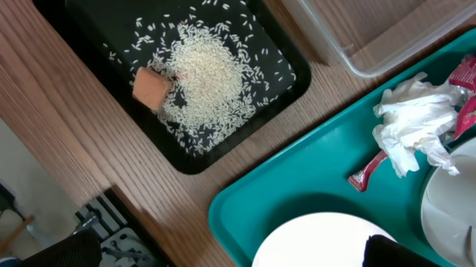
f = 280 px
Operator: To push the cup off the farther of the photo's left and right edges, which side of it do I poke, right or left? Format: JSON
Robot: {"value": "right"}
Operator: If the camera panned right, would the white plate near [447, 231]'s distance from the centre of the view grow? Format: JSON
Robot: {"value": "no"}
